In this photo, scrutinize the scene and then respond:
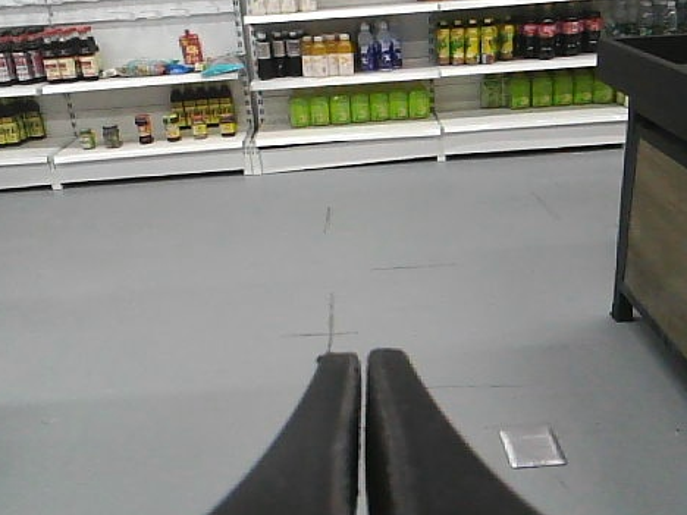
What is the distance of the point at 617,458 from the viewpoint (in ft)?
4.926

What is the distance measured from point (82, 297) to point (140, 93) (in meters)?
1.596

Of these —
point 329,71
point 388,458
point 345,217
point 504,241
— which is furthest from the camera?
point 329,71

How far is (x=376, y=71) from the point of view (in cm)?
342.2

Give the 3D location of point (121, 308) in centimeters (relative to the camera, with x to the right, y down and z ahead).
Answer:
(-69.2, 15.9, 228.7)

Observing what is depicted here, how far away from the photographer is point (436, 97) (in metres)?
3.651

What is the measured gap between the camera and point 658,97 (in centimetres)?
141.7

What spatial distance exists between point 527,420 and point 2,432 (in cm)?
121.8

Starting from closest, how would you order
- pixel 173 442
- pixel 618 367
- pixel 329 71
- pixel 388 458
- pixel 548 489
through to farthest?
pixel 388 458
pixel 548 489
pixel 173 442
pixel 618 367
pixel 329 71

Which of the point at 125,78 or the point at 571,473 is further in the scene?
the point at 125,78

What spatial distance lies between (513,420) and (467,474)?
1632 millimetres

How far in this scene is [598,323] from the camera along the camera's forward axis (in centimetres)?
199.1

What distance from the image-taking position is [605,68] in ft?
5.559

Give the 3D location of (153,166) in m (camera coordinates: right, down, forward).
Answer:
(-0.904, -0.435, 3.455)

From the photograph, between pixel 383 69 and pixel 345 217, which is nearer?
pixel 345 217

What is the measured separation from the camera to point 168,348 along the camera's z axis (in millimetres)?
2049

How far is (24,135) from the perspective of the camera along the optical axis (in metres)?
3.673

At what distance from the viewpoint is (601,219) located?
2.654 metres

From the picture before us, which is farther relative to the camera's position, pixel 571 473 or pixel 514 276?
pixel 514 276

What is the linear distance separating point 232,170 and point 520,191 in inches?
54.49

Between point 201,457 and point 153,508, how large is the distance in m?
0.159

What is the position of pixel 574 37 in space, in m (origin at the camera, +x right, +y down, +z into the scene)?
(1.084, -1.036, 3.354)

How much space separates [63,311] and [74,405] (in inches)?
22.12
